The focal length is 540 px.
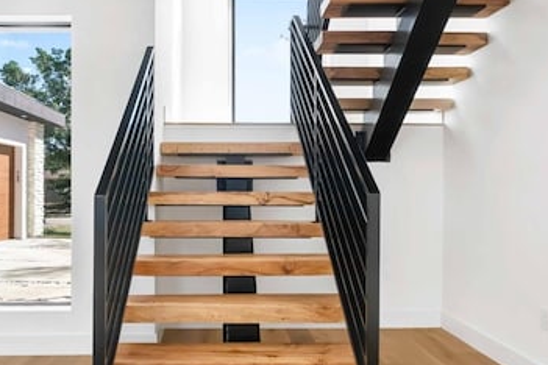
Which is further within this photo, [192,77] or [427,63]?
[192,77]

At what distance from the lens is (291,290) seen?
14.2 ft

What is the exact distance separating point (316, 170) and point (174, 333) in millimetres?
1769

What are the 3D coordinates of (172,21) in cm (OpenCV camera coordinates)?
(-92, -145, 482)

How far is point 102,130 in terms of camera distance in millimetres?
3680

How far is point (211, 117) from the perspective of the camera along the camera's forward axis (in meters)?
6.36

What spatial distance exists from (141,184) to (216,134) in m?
1.14

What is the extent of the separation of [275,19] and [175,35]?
1.88 meters

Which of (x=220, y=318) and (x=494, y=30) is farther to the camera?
(x=494, y=30)

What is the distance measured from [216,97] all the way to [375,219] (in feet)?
15.0

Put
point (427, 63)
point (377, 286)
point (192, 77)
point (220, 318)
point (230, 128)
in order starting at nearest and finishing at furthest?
point (377, 286) < point (220, 318) < point (427, 63) < point (230, 128) < point (192, 77)

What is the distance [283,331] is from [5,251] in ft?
7.12

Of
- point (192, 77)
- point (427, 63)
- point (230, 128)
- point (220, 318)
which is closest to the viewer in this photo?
point (220, 318)

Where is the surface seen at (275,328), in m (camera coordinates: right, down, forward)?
(0.01, 1.16, 4.28)

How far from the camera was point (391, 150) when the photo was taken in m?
4.42

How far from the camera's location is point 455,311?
422cm

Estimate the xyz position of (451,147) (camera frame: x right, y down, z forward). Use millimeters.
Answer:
(1390, -274, 4339)

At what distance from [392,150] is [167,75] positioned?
1.95 metres

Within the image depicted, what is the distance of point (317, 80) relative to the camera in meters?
3.19

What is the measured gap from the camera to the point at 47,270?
3.85m

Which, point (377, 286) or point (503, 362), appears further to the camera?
point (503, 362)

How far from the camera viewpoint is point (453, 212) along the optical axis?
14.1 feet

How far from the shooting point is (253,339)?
2.70m
